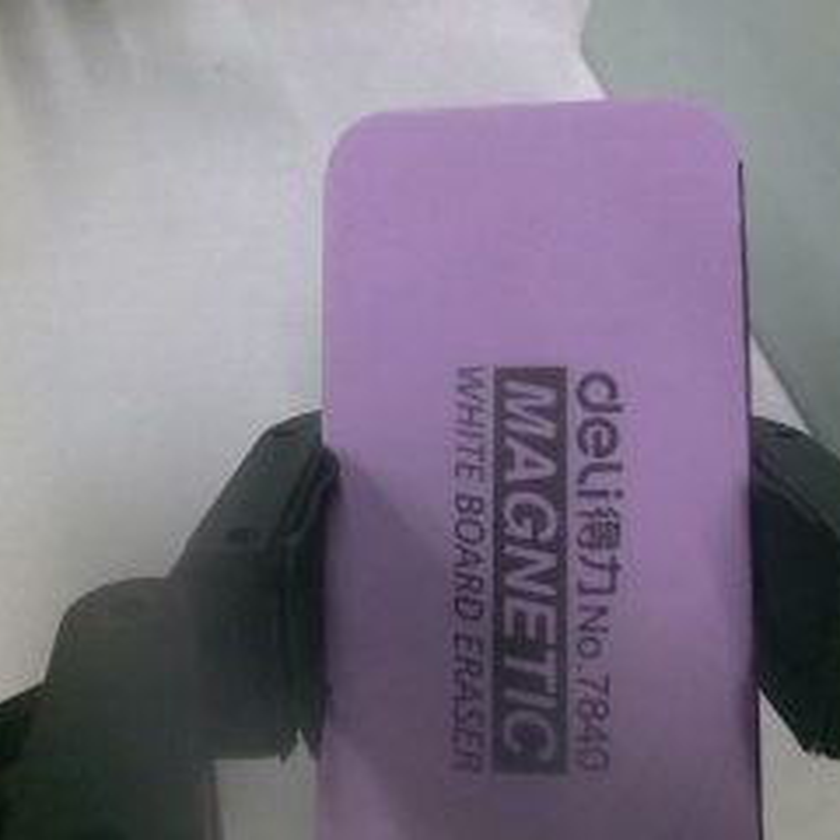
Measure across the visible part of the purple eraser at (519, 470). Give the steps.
Physical span ≈ 4.6 cm
Edge pixels: (344, 470), (747, 470)
Span in pixels = 747 - 344 = 403 px
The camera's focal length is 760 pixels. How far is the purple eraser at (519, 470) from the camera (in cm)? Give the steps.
Depth = focal length · physical span / span in pixels = 760 · 4.6 / 403 = 8.7 cm
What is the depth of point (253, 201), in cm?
20.1
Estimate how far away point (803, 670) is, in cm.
7.6
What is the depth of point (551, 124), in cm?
9.0
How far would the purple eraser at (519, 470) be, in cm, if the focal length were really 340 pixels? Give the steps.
Depth = focal length · physical span / span in pixels = 340 · 4.6 / 403 = 3.9 cm
